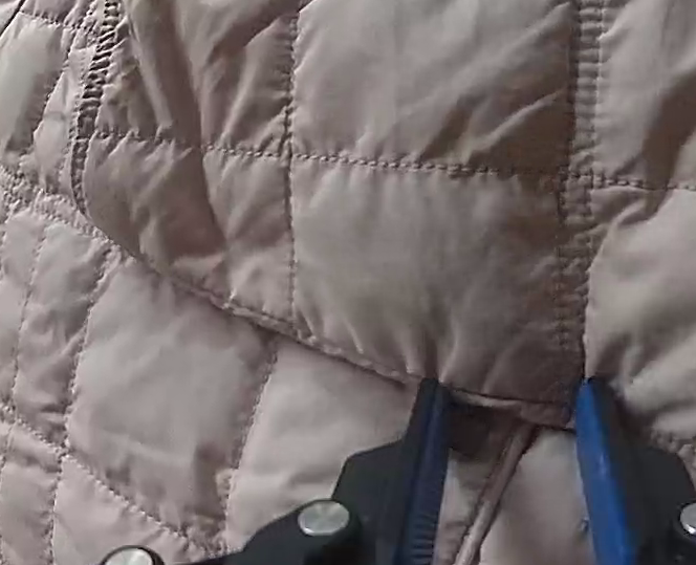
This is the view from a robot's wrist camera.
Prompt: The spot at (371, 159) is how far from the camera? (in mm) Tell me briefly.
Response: About 131mm from the camera.

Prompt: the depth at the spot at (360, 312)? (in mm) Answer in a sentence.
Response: The camera is 137mm from the spot at (360, 312).

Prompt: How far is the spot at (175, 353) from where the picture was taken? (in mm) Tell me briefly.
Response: 179mm from the camera.

